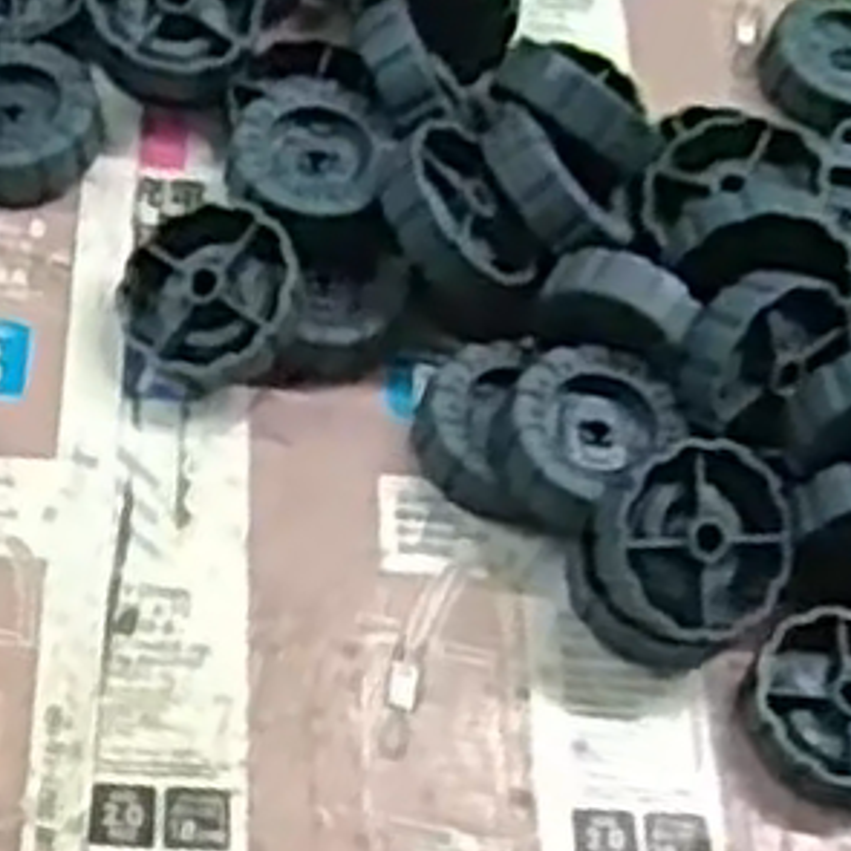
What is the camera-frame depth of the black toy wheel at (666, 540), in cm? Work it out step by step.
Edge pixels: (683, 437), (681, 672)
Actual size parallel to the image plane ≈ 4.8 cm
Size in pixels = √((683 - 681)² + (672 - 437)²) = 235 px
Focal length ≈ 1930 px
Distance = focal length × actual size / size in pixels = 1930 × 4.8 / 235 = 39.4 cm
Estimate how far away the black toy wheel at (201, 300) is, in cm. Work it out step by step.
Edge pixels: (207, 201), (207, 397)
Actual size parallel to the image plane ≈ 4.2 cm
Size in pixels = 397 - 201 = 196 px
Distance = focal length × actual size / size in pixels = 1930 × 4.2 / 196 = 41.4 cm
